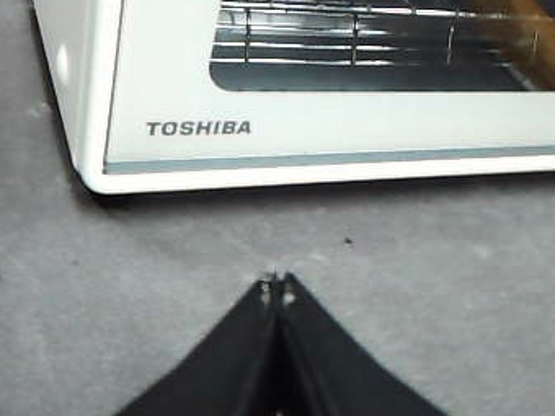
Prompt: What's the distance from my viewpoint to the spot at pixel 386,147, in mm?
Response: The depth is 320 millimeters.

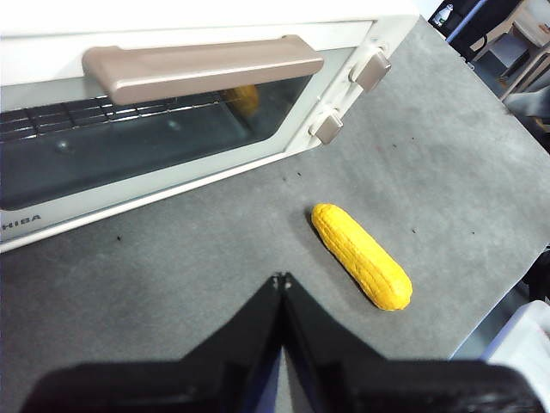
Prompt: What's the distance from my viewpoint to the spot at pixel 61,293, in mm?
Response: The depth is 291 millimeters.

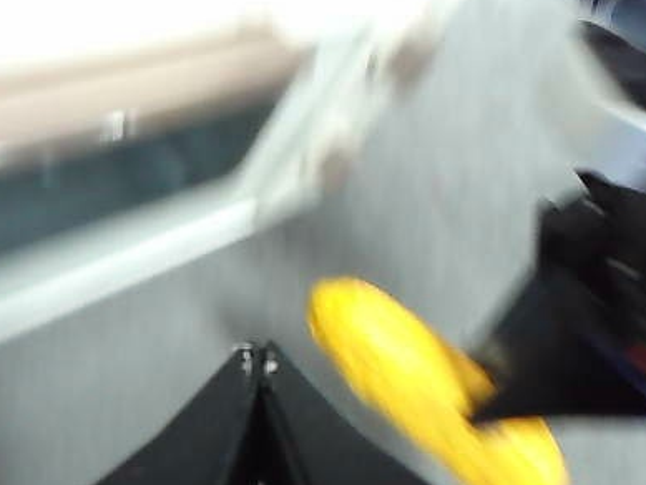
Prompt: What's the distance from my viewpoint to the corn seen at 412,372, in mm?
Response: The depth is 291 millimeters.

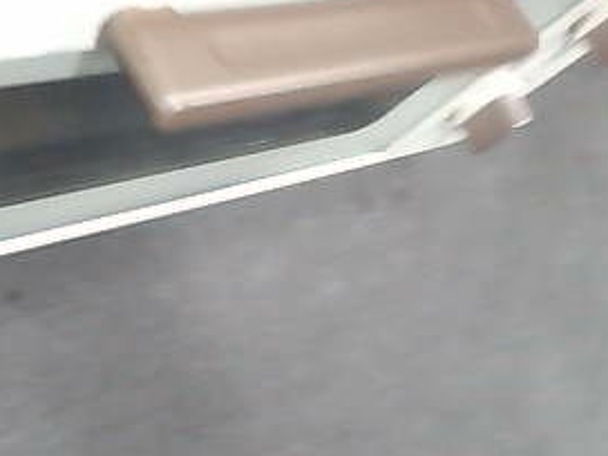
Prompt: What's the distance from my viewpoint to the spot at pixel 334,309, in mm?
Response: The depth is 478 millimeters.

